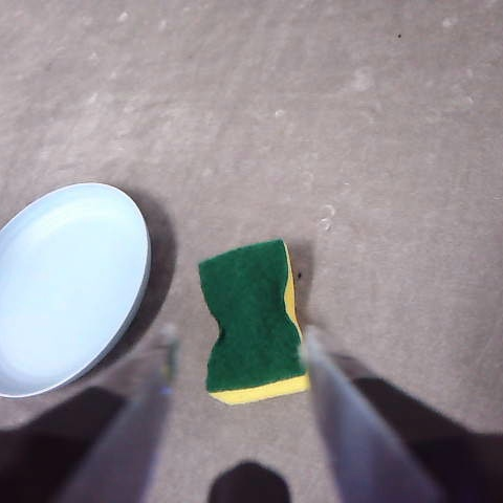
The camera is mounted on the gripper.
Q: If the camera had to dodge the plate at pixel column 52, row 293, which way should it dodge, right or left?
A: right
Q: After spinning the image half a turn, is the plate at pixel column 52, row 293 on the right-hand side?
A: yes
